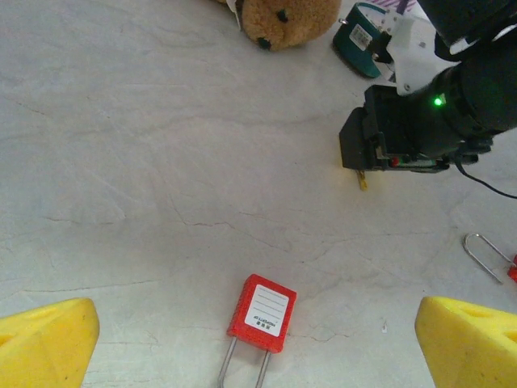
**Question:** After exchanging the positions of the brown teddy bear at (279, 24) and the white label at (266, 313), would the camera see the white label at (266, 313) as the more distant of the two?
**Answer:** yes

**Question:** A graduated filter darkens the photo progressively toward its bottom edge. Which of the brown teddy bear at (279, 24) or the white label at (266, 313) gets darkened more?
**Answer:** the white label

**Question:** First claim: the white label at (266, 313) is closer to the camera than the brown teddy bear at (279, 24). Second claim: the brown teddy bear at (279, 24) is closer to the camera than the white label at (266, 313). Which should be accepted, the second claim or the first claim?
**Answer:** the first claim

